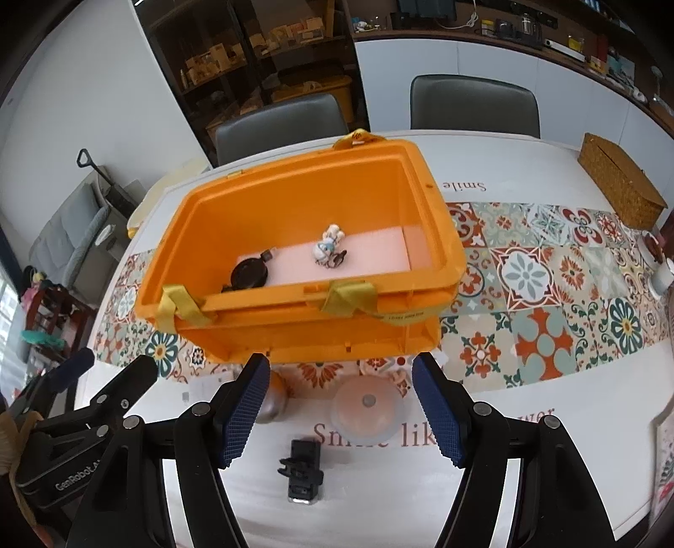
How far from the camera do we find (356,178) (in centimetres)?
28.0

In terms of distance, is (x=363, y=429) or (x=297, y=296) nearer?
(x=297, y=296)

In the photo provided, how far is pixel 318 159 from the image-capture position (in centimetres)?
26.4

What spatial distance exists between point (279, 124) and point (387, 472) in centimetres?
75.2

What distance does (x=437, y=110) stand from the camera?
1.681ft

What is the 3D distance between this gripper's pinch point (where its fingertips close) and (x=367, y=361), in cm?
16.1

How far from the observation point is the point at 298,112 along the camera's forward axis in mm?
553

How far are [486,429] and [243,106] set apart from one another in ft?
4.825

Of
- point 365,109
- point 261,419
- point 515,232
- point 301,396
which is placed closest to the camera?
point 261,419

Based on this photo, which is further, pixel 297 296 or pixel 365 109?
pixel 365 109

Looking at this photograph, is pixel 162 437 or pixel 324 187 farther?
pixel 324 187

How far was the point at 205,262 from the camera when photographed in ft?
1.010

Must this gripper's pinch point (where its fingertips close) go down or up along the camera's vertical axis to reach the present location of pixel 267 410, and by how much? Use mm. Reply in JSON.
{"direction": "down", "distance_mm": 90}

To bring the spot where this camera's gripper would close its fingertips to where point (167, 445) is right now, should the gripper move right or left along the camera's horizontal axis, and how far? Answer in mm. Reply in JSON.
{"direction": "left", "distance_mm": 60}

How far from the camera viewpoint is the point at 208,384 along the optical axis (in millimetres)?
283

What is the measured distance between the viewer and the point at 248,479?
0.227 meters

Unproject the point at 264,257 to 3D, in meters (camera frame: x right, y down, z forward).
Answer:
(-0.109, -0.048, 0.359)

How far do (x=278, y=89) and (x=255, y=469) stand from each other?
1420 mm

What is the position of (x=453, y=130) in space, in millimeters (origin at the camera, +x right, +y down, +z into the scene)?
(284, -405, 521)

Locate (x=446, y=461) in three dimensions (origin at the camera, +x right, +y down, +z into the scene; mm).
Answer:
(106, 173, 206)

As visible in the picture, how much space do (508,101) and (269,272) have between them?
28.36 inches

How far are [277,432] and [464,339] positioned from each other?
0.775 feet

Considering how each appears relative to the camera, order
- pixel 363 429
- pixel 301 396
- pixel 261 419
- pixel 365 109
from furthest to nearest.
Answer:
pixel 365 109 > pixel 301 396 > pixel 261 419 > pixel 363 429

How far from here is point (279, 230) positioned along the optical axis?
348 mm

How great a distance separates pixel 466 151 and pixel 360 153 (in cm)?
35.6

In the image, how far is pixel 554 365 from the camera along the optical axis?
8.76 inches

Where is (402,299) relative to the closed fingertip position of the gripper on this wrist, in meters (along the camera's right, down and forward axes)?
(0.038, -0.031, 0.035)
